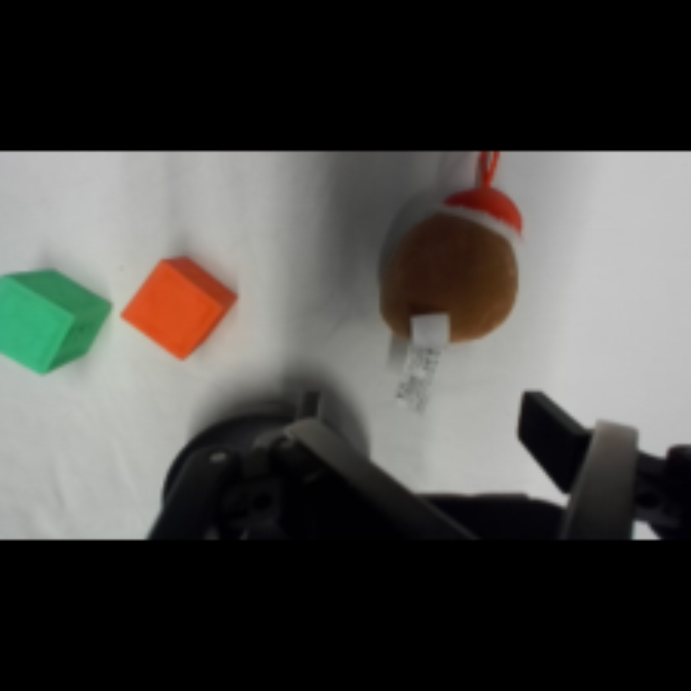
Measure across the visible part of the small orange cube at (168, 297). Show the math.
Physical span ≈ 5.8 cm
Edge pixels: (145, 280), (211, 330)
Span in the image = sqrt((211 - 145)^2 + (330 - 280)^2) = 83 px
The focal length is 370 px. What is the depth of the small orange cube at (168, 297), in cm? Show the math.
Depth = focal length * physical span / span in the image = 370 * 5.8 / 83 = 25.9 cm
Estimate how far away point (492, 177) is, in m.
0.310
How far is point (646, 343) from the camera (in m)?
0.358
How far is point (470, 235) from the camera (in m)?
0.256
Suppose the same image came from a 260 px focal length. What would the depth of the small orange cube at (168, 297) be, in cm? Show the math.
Depth = focal length * physical span / span in the image = 260 * 5.8 / 83 = 18.2 cm
